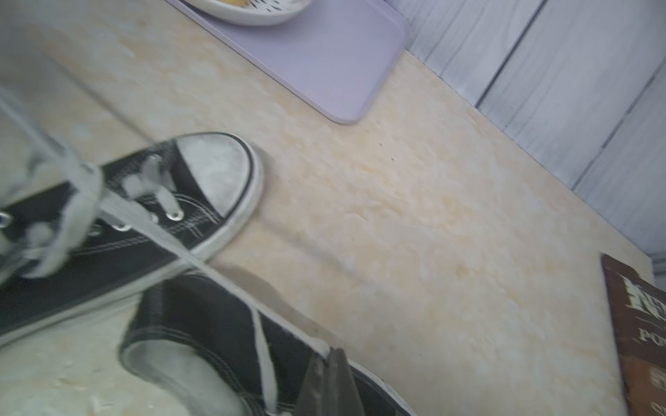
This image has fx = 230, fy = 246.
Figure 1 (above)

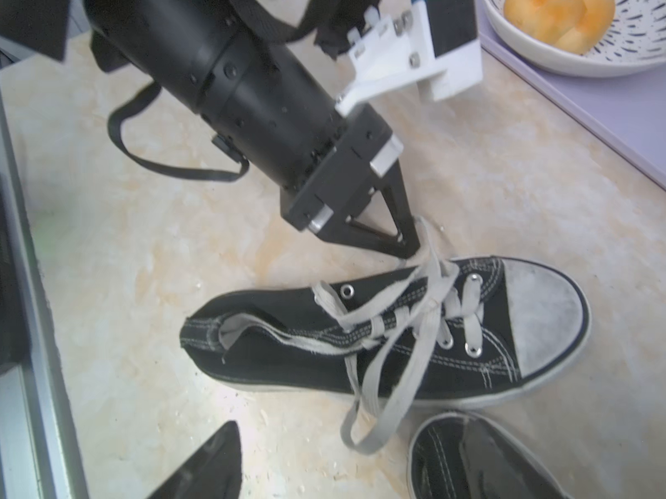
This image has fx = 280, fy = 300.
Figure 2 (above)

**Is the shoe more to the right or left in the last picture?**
Right.

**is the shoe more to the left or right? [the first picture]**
Left.

